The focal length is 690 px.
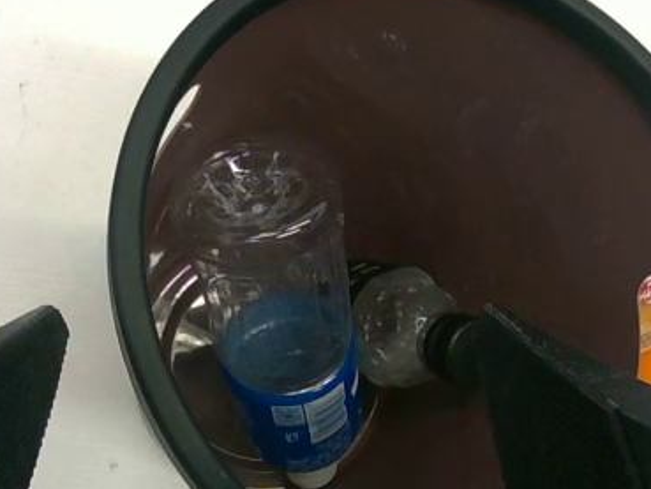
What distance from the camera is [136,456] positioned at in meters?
0.374

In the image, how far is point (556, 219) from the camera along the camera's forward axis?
270 millimetres

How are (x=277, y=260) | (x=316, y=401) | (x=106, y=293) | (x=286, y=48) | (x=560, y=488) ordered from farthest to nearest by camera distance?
1. (x=106, y=293)
2. (x=316, y=401)
3. (x=277, y=260)
4. (x=286, y=48)
5. (x=560, y=488)

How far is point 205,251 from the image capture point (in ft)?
0.864

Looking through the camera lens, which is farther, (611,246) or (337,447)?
(337,447)

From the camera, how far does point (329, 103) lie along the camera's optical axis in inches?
10.20

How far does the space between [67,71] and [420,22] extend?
0.278m

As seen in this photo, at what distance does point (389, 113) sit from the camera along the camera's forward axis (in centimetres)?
27.0

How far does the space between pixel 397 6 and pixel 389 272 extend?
0.147m

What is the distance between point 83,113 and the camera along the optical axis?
422mm

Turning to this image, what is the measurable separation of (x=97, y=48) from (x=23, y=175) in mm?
99

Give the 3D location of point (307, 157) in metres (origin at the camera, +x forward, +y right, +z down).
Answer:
(0.266, -0.007, -0.033)

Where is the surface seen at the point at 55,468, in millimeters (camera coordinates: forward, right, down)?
(360, -144, 119)

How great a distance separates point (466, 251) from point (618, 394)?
216mm

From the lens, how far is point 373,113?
0.884 feet

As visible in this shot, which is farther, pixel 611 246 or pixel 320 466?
pixel 320 466

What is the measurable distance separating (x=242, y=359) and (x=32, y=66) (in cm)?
25.2

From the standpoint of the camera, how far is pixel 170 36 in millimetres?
456

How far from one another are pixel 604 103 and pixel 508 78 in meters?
0.033

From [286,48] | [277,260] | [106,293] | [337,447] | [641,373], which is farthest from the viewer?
[106,293]

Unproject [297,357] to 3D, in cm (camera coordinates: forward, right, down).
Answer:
(29.8, -1.2, 4.9)

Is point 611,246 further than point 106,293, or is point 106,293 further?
point 106,293

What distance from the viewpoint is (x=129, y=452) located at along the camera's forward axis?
374 mm
